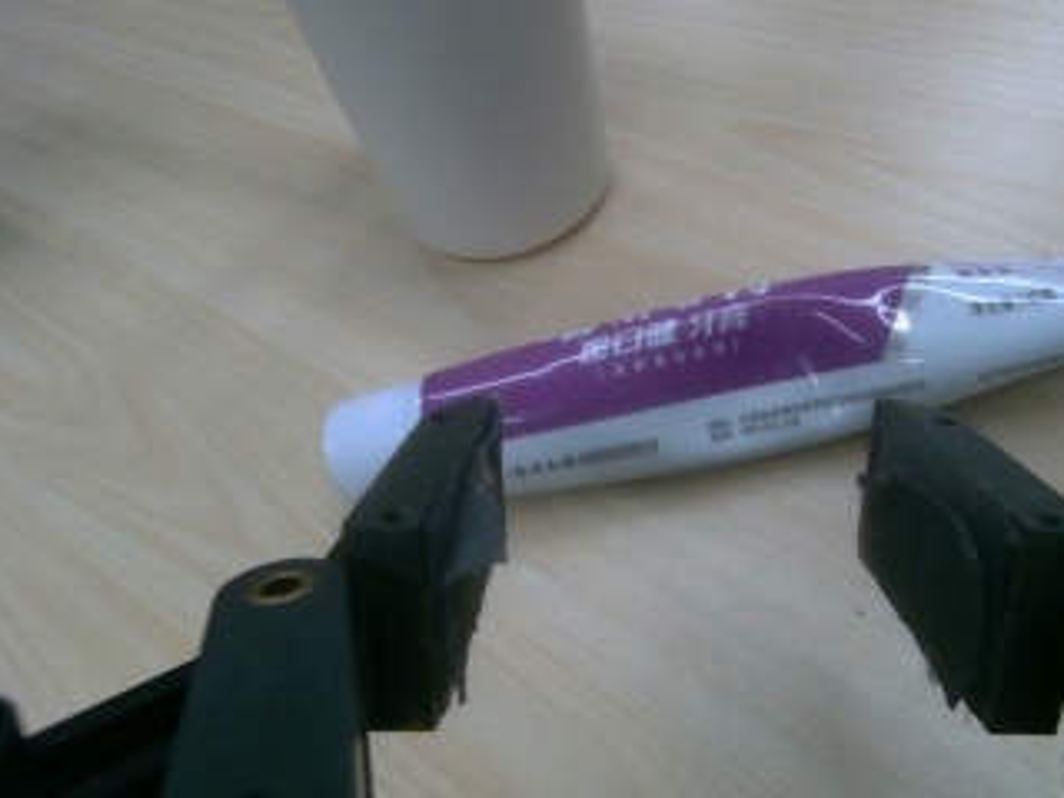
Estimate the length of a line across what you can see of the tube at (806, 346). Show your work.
Actual size ~ 3.4 cm
Edge pixels: (792, 281), (827, 437)
Size in pixels = sqrt((827 - 792)**2 + (437 - 281)**2) = 160 px
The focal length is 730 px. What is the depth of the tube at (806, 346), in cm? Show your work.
Depth = focal length * actual size / size in pixels = 730 * 3.4 / 160 = 15.5 cm
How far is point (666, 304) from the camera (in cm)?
20.0
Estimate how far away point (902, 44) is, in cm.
25.7
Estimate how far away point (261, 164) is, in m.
0.28
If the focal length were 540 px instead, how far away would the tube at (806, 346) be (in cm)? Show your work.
Depth = focal length * actual size / size in pixels = 540 * 3.4 / 160 = 11.5 cm
